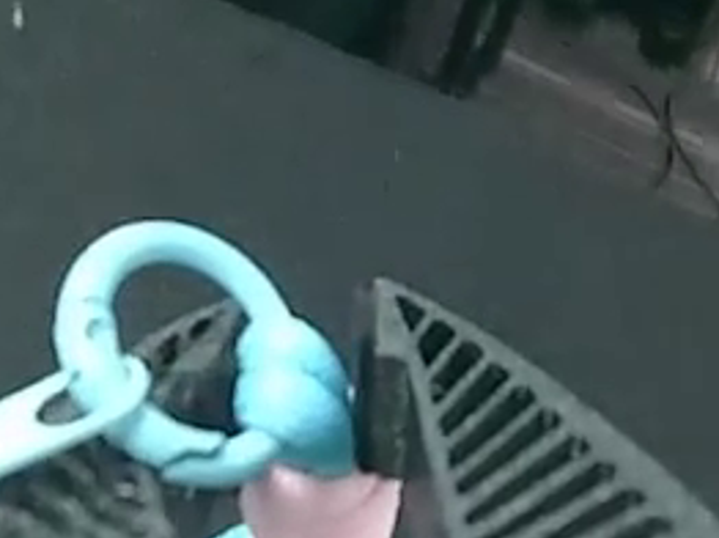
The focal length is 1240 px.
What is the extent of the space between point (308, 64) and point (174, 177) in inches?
2.78

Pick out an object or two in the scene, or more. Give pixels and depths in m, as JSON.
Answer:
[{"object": "pink bead", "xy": [316, 536], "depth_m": 0.130}]

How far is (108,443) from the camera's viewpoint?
104 mm

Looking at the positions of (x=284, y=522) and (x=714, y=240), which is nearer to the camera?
(x=284, y=522)

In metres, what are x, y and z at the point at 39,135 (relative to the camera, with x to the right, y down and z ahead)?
(-0.097, -0.041, 0.381)

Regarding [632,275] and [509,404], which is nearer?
[509,404]

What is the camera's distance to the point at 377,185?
392 mm

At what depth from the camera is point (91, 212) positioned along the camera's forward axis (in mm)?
366

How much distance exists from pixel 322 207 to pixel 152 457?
0.281 m

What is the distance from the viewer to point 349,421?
12.3 centimetres

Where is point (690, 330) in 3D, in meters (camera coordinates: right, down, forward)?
(0.100, 0.019, 0.377)

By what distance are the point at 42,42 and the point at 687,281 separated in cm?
22.1

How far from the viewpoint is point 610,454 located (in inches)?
4.05

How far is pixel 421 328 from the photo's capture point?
12.2 centimetres

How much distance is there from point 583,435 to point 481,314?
0.861 feet

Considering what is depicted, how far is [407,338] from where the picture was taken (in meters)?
0.120

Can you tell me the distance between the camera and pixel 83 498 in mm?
99
